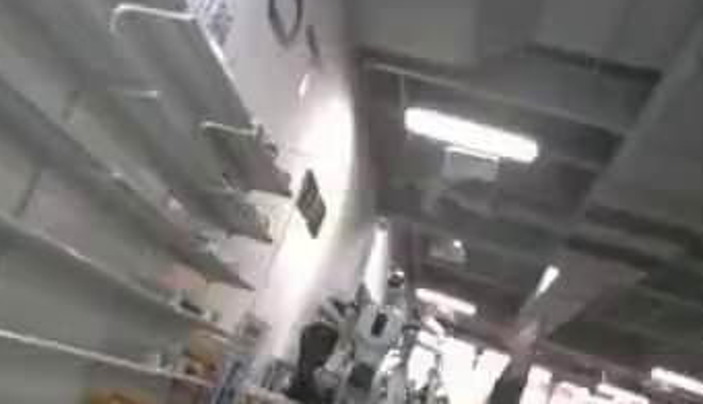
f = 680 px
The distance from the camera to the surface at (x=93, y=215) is 2.59m.
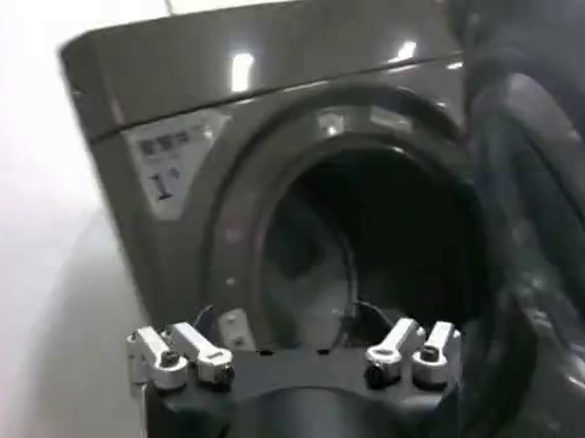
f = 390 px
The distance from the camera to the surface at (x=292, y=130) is 0.57m.
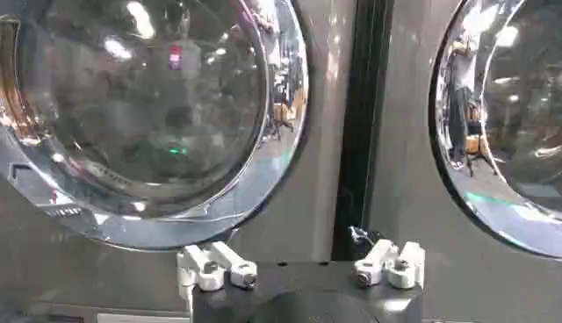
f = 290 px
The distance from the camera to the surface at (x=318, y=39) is 0.47m.
